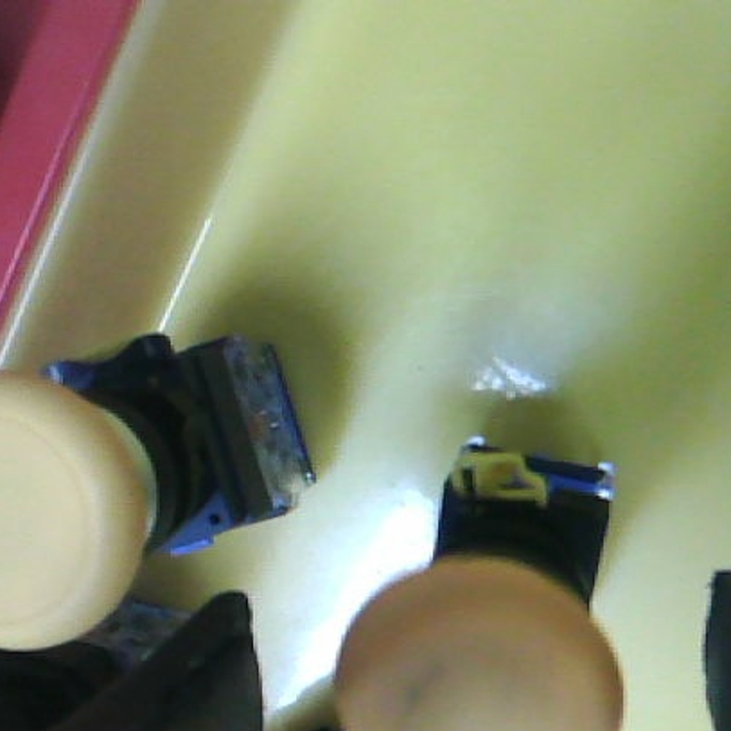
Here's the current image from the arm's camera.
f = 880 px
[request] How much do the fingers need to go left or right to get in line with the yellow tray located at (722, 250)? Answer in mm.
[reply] Right 47 mm
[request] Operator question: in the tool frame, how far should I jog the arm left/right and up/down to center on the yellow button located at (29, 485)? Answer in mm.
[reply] Left 59 mm and up 22 mm
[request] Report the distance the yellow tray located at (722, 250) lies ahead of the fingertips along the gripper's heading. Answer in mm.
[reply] 73 mm
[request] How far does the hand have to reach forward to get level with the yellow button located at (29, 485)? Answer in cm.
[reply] 0.6 cm
